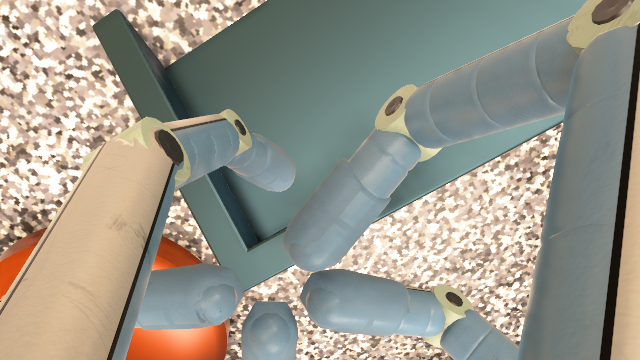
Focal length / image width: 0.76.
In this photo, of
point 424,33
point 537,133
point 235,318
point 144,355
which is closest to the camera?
point 537,133

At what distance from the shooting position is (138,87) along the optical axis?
0.270m

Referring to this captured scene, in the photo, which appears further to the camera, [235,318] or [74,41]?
[235,318]

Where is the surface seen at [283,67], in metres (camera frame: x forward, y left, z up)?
(0.274, 0.021, 0.063)

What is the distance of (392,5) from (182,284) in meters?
0.200

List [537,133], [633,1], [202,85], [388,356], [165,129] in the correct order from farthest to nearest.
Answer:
[388,356] > [202,85] > [537,133] > [165,129] > [633,1]

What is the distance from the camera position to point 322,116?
0.890 feet

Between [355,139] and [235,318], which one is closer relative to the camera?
[355,139]

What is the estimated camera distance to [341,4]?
26.6 cm

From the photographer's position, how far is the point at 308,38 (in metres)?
0.271

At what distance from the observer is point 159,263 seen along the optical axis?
0.325 metres

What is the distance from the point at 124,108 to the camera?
29.8 cm

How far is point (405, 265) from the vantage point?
373 millimetres

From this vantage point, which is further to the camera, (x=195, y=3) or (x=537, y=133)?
(x=195, y=3)

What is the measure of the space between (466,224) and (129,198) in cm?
31.9

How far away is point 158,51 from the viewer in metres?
0.283

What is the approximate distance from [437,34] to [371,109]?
5.2 cm

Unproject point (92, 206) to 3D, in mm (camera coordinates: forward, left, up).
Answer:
(67, 31, -4)

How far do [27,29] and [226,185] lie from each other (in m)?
0.140

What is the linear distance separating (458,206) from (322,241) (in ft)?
0.860

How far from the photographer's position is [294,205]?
0.277 meters

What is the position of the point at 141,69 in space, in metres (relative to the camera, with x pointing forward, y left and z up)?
(0.269, 0.099, 0.061)

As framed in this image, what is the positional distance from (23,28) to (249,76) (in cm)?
12.8
